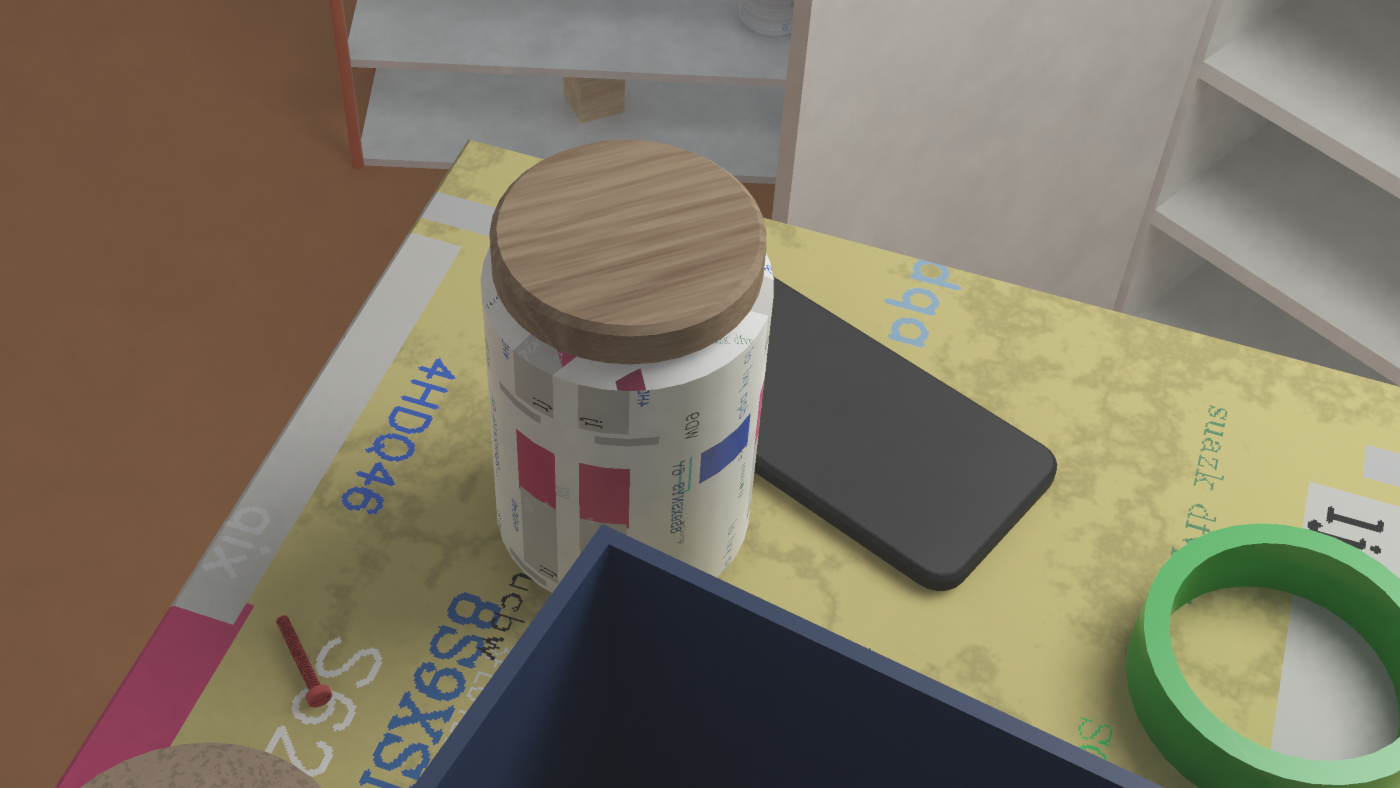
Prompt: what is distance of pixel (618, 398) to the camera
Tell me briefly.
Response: The estimated depth of pixel (618, 398) from the camera is 0.478m.

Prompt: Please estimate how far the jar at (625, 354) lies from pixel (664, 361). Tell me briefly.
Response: distance from the jar at (625, 354) to pixel (664, 361) is roughly 0.012m

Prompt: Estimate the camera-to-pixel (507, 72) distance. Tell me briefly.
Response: Along the camera's viewing axis, pixel (507, 72) is 1.887m out.

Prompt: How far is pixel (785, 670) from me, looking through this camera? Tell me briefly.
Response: The z-distance from the camera to pixel (785, 670) is 0.433m.

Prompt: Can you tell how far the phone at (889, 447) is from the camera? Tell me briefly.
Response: The distance from the camera to the phone at (889, 447) is 0.600m.

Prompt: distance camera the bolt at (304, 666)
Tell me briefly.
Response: The depth of the bolt at (304, 666) is 0.539m.

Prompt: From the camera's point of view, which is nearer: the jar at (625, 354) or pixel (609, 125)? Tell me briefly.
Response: Depth-wise, of the jar at (625, 354) and pixel (609, 125), the nearer is the jar at (625, 354).

